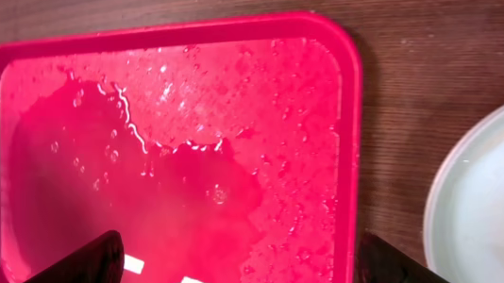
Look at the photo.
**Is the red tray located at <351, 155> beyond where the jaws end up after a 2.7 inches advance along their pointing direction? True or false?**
true

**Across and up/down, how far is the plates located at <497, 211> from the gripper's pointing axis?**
6 inches right; 2 inches down

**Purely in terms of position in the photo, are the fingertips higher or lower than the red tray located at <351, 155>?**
lower

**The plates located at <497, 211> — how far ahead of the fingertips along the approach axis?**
3 inches

